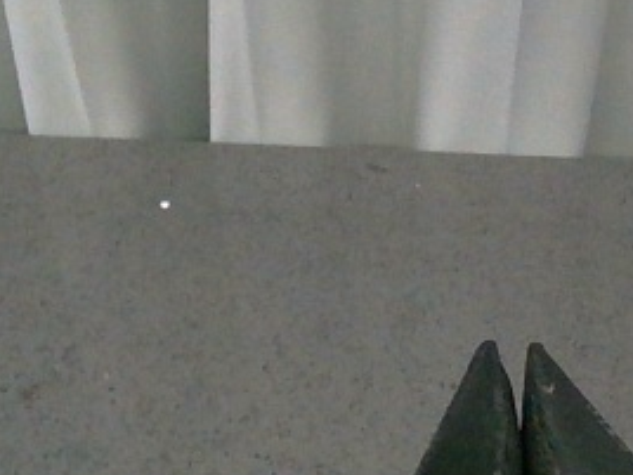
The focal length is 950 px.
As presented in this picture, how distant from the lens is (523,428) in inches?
3.34

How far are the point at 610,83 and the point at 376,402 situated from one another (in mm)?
303

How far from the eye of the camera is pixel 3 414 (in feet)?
1.559

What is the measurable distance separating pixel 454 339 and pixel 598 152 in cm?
23.6

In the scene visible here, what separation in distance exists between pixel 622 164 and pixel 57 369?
39.9 cm

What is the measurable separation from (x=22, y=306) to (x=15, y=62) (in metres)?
0.221

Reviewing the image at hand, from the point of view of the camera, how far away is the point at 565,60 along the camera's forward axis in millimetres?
613

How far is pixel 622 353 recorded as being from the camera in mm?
495

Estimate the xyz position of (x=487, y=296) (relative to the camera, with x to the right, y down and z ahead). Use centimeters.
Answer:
(9.9, 3.4, 53.9)

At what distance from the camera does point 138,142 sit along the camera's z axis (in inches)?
27.45

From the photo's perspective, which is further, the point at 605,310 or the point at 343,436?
the point at 605,310

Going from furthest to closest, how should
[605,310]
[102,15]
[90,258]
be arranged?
[102,15] > [90,258] > [605,310]

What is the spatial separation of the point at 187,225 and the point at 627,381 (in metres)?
0.286

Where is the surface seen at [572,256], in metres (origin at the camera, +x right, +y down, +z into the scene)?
(0.157, 0.012, 0.566)

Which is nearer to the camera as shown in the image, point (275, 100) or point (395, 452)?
point (395, 452)

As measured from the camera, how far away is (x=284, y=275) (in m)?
0.560

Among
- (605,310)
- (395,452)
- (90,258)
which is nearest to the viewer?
(395,452)

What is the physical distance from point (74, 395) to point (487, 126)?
32.8cm

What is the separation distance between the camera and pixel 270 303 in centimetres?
54.0

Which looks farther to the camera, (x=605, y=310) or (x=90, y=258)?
(x=90, y=258)

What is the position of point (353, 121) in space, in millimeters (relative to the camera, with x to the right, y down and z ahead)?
(27, -85, 686)

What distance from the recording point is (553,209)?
0.611 meters

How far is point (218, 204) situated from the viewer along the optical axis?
0.626 metres
